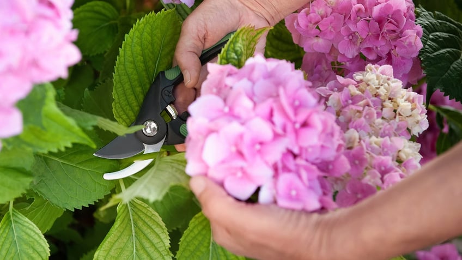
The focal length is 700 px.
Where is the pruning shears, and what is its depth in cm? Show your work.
Pixel: (155, 120)
Opposite edges: (110, 179), (231, 32)
Span in the image = sqrt((231 - 110)^2 + (179 - 32)^2) = 190 px
Actual span: about 18.4 cm
Distance from the camera = focal length * actual span / span in the image = 700 * 18.4 / 190 = 67.8 cm
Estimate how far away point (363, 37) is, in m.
0.756
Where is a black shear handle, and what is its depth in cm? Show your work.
Pixel: (166, 99)
Opposite edges: (143, 143), (231, 32)
Span in the image = sqrt((231 - 143)^2 + (143 - 32)^2) = 142 px
Actual span: about 13.7 cm
Distance from the camera = focal length * actual span / span in the image = 700 * 13.7 / 142 = 67.5 cm
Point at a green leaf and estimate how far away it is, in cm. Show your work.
Pixel: (143, 61)
Opposite edges: (117, 120), (168, 10)
Span in the image = sqrt((168 - 117)^2 + (120 - 10)^2) = 121 px
Actual span: about 12.3 cm
Distance from the camera = focal length * actual span / span in the image = 700 * 12.3 / 121 = 71.2 cm
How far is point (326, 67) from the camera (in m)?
0.807
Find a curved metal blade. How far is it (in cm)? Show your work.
Pixel: (135, 164)
Opposite edges: (106, 179), (164, 140)
Span in the image = sqrt((164 - 106)^2 + (179 - 140)^2) = 70 px
Actual span: about 6.8 cm
Distance from the camera = focal length * actual span / span in the image = 700 * 6.8 / 70 = 68.0 cm
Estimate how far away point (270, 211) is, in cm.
54.3
